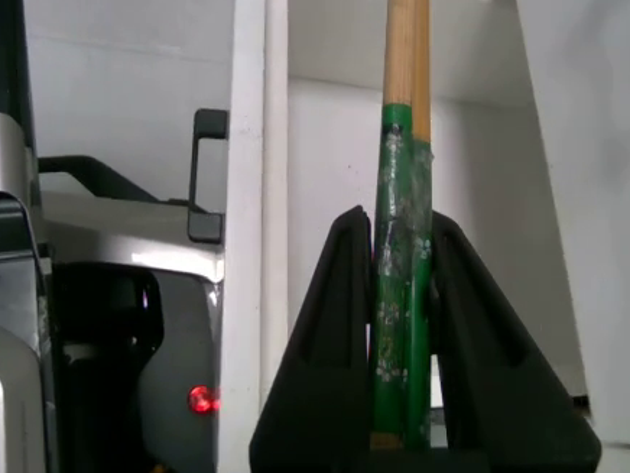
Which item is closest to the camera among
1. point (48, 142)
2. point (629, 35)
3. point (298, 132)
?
point (629, 35)

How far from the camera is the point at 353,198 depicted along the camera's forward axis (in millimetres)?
441

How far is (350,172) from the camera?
448 millimetres

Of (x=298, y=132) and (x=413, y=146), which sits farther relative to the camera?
(x=298, y=132)

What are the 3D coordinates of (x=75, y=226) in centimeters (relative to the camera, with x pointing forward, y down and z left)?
(53.3, -1.1, 25.5)

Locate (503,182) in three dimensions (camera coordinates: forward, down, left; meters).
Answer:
(0.472, -0.055, -0.195)

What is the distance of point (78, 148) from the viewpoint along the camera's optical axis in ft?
2.722

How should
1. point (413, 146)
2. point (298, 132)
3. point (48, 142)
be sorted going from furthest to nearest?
point (48, 142) > point (298, 132) > point (413, 146)

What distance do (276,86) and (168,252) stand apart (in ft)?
1.029

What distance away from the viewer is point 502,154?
0.482 meters

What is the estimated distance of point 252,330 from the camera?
0.777 ft

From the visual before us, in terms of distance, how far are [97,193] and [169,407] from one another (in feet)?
0.859

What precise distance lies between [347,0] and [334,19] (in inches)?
0.91

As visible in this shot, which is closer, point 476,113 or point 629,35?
point 629,35

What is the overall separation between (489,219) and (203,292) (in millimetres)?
326

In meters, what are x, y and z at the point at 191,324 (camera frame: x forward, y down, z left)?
(0.547, 0.099, 0.137)

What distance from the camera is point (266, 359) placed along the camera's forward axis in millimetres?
240

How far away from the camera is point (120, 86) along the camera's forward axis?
868mm

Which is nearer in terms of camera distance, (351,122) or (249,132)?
(249,132)

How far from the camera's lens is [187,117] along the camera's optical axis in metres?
0.866

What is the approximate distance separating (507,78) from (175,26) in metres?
0.678

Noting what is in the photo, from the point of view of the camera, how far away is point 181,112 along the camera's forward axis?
861mm

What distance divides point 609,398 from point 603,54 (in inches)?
7.33
